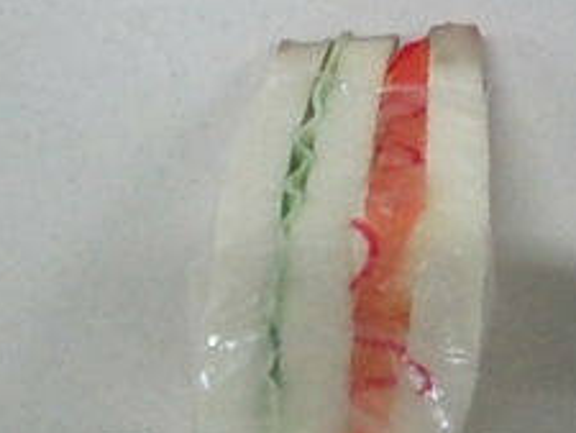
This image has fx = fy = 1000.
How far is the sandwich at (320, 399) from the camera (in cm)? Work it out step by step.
True size ≈ 4.6 cm
Edges: (198, 399), (472, 399)
Size in pixels = 472 − 198 = 274 px
Depth = focal length × true size / size in pixels = 1000 × 4.6 / 274 = 16.8 cm
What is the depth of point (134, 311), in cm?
23.0
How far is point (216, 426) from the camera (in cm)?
16.5
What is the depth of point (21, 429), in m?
0.23
